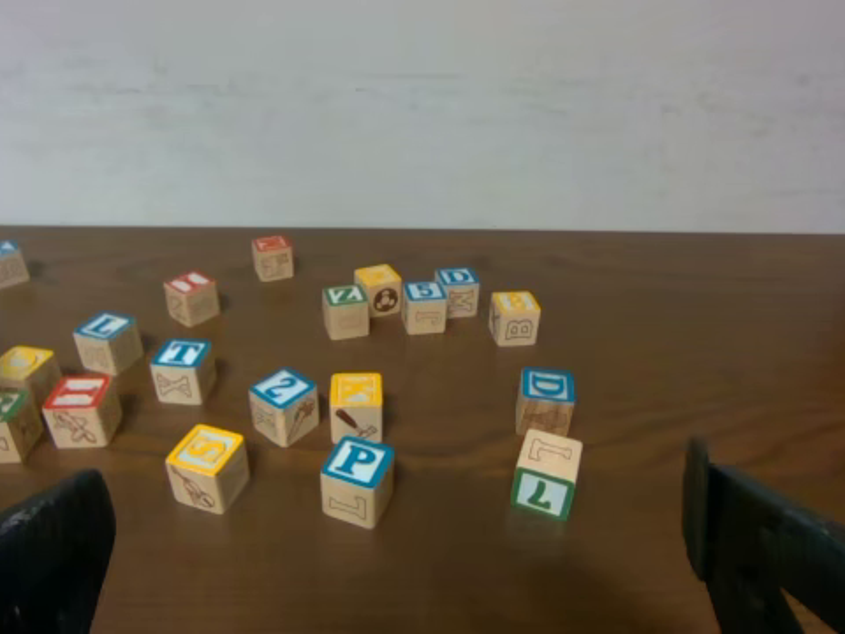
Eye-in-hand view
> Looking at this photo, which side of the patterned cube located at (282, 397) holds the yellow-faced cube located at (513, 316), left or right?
Right
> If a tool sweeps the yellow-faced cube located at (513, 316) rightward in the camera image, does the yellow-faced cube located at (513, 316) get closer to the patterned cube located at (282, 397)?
No
